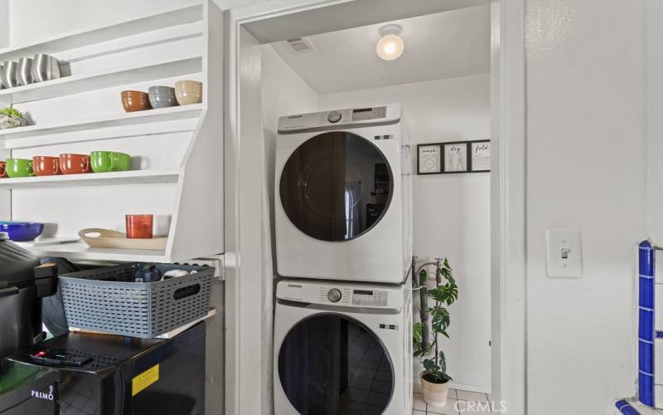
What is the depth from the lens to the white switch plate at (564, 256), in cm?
79.4
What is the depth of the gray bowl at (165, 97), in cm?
109.4
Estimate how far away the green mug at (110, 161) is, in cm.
108.4
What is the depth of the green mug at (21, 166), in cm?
124.9
